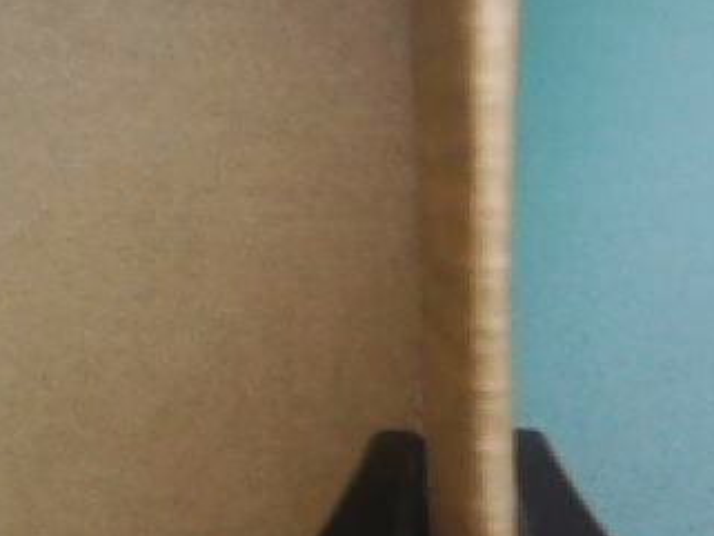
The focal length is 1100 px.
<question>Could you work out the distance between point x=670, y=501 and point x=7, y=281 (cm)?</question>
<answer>32.5 centimetres</answer>
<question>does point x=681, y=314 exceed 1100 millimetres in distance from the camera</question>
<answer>no</answer>
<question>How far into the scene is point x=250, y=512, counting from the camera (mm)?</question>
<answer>172 millimetres</answer>
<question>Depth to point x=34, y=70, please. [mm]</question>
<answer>161 millimetres</answer>
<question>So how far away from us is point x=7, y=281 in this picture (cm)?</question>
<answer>16.8 centimetres</answer>
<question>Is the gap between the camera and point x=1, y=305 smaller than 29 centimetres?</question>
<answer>yes</answer>
